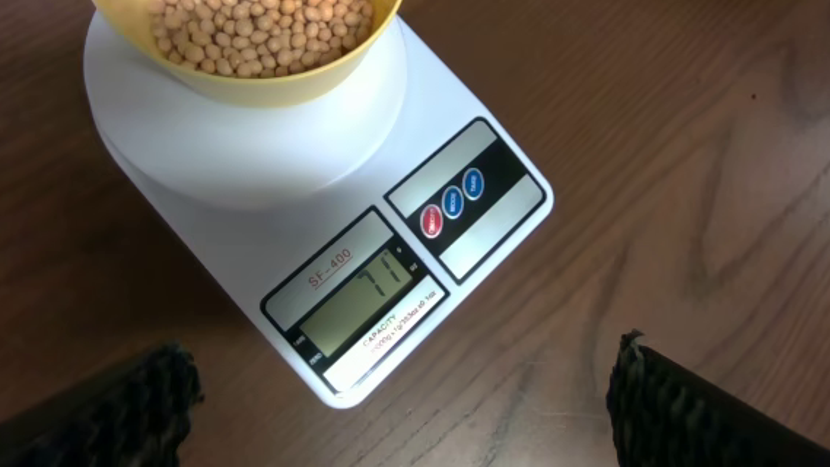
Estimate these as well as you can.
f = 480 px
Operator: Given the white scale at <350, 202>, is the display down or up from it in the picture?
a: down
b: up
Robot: a
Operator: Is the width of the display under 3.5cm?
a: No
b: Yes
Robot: b
